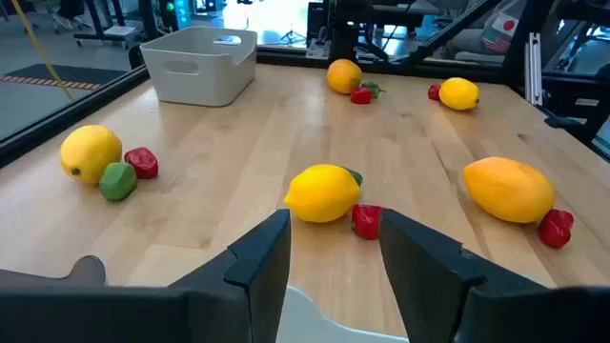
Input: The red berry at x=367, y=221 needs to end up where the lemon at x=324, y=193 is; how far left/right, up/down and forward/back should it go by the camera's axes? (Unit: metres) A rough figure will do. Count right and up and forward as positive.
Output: [-0.04, +0.02, +0.00]
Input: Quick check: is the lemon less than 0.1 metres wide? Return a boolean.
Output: true
